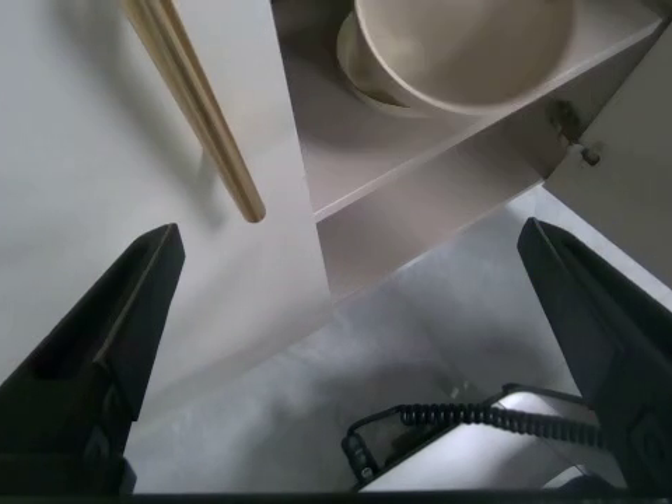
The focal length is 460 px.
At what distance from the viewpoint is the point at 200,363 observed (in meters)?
0.511

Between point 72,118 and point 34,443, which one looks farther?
point 72,118

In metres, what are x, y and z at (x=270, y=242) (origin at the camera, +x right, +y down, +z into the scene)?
(-0.048, -0.007, 0.336)

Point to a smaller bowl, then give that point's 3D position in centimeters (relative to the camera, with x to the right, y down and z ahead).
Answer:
[354, 70], at (1.6, -15.5, 39.0)

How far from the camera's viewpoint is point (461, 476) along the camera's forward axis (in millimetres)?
498

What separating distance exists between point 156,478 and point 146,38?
2.429ft

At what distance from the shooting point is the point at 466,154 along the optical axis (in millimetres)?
695

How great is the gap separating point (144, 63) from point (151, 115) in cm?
2.4

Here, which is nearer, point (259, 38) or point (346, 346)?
point (259, 38)

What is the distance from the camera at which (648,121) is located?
484 mm

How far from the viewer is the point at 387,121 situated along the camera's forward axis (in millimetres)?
403

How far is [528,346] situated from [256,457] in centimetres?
47.8

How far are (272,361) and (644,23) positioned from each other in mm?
636

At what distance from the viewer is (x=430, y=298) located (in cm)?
78.3

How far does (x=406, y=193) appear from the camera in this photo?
67.8 centimetres

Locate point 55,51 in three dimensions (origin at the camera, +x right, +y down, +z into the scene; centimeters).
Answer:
(-8.3, -5.9, 13.1)

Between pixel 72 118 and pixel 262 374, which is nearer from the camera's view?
pixel 72 118

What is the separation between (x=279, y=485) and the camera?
2.282 feet
